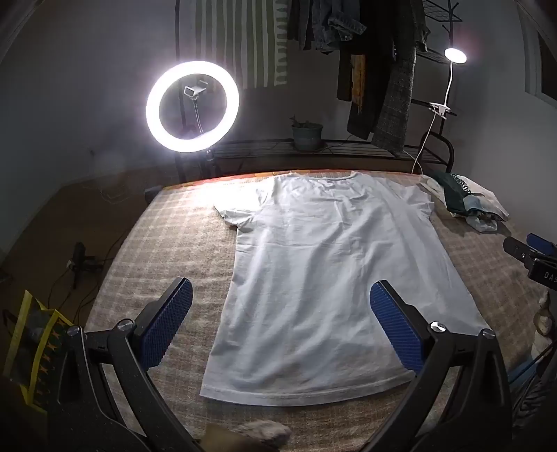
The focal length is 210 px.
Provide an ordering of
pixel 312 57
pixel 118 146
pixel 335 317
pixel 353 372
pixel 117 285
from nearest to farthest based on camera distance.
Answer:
pixel 353 372 < pixel 335 317 < pixel 117 285 < pixel 312 57 < pixel 118 146

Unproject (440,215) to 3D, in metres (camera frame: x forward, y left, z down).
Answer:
(0.434, -0.411, -0.013)

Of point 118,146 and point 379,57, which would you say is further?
point 118,146

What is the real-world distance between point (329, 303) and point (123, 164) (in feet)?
6.284

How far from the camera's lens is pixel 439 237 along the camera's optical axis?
37.2 cm

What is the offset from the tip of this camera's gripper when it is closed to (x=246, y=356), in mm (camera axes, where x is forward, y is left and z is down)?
(96, 39, 134)

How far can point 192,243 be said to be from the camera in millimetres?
401

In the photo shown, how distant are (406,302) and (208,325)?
0.957 ft

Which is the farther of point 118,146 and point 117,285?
point 118,146

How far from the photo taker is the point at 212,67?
0.429 metres

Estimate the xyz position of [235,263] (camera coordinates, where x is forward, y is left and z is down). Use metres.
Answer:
(0.350, 0.073, 0.071)

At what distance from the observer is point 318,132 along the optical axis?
95.2 cm

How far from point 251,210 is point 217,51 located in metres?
0.776

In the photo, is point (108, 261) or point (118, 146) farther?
point (118, 146)

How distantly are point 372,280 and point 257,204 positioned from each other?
29.4cm

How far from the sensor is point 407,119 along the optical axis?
2.238ft

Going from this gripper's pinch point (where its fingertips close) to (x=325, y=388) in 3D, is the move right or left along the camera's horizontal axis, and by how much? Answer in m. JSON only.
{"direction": "right", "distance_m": 0.053}

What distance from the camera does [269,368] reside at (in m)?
0.212

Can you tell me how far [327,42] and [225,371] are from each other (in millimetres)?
911

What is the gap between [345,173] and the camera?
0.602m

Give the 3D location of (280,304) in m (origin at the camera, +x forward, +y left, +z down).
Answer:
(0.281, -0.002, 0.116)

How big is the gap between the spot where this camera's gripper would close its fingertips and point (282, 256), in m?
0.223

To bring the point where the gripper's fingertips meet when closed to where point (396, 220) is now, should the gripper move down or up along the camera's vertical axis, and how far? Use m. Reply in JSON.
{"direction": "up", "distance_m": 0.035}

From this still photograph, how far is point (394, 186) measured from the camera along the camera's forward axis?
0.539 metres

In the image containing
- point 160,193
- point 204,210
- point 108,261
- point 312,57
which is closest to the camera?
point 204,210

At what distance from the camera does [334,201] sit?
47.6cm

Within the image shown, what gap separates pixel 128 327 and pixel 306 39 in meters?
1.106
